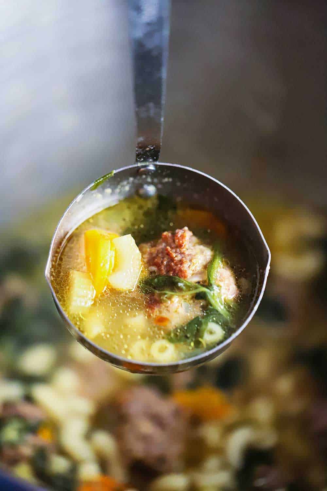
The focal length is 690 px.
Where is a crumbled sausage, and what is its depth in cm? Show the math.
Location: (185, 260)
Edges: (141, 244), (235, 282)
Apparent size = √((235 − 141)² + (282 − 244)²) = 101 px
True size ≈ 3.1 cm
Depth = focal length × true size ÷ apparent size = 690 × 3.1 ÷ 101 = 21.2 cm
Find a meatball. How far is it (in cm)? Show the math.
Location: (151, 430)
Edges: (131, 388), (169, 471)
Apparent size = √((169 − 131)² + (471 − 388)²) = 91 px
True size ≈ 4.1 cm
Depth = focal length × true size ÷ apparent size = 690 × 4.1 ÷ 91 = 31.1 cm
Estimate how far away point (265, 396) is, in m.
0.326
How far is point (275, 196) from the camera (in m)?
0.373
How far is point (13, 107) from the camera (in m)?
0.331
